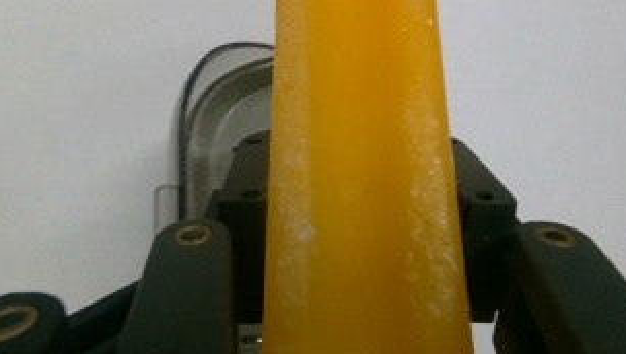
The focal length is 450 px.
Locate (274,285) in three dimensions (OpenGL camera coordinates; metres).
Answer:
(-0.006, -0.017, -0.072)

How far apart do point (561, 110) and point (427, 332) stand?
0.649 feet

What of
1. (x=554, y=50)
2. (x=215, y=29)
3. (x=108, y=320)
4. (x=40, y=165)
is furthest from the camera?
(x=554, y=50)

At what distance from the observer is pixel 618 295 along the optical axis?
6.3 centimetres

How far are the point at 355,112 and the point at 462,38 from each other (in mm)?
171

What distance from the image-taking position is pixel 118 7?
8.03 inches

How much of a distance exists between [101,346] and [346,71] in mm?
61

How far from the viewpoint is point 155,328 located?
0.06 m

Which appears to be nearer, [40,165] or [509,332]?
[509,332]

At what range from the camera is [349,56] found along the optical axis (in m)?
0.08

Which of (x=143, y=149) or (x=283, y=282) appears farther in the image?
(x=143, y=149)

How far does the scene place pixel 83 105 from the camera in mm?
191

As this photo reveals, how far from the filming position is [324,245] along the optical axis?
7.3 cm

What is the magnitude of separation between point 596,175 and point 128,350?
0.757ft

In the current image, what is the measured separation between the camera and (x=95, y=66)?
0.644ft

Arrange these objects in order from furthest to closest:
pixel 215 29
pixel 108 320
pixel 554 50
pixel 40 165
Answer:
pixel 554 50, pixel 215 29, pixel 40 165, pixel 108 320

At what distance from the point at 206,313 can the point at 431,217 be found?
38mm

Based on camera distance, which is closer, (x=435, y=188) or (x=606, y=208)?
(x=435, y=188)

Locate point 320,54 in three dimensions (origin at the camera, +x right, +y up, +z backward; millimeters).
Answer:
(1, 23, -83)

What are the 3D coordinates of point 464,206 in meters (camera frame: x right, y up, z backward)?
(0.027, -0.005, -0.081)

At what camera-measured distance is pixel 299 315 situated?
7.0 cm

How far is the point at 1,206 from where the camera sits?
177 mm
